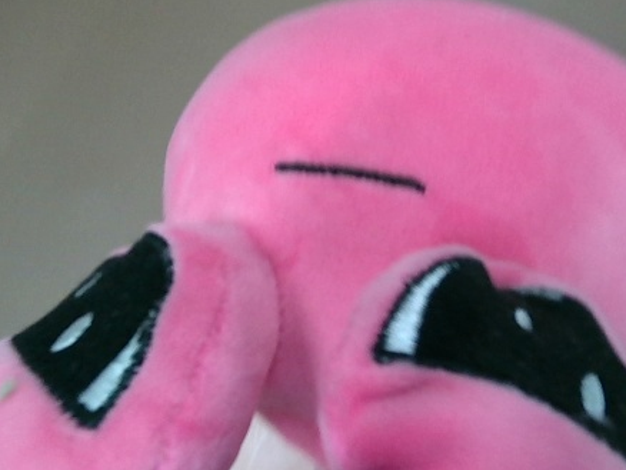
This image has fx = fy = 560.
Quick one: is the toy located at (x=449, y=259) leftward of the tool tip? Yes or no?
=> No
